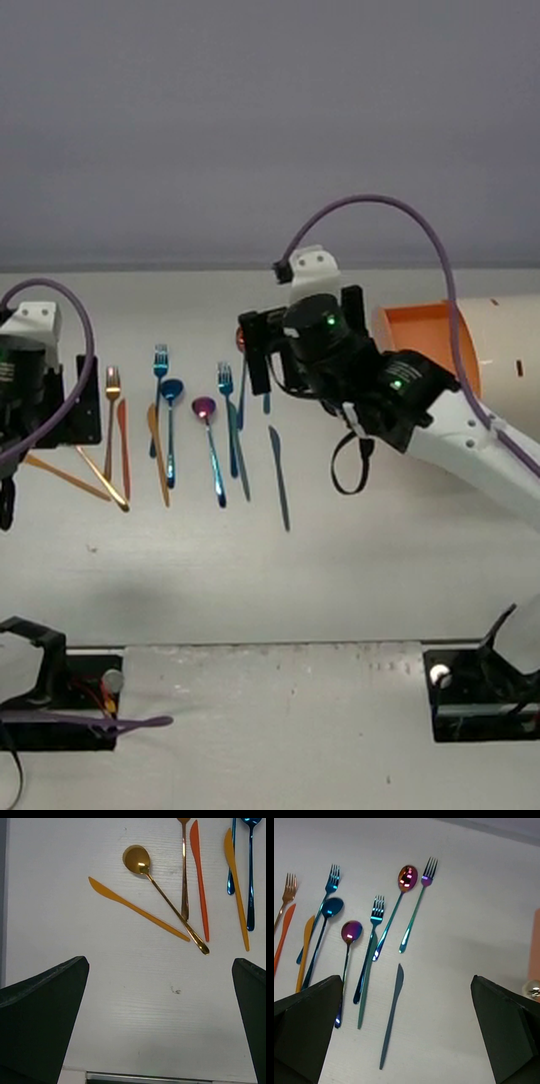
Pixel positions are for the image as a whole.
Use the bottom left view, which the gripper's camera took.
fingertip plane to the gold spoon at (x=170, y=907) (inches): 7.8
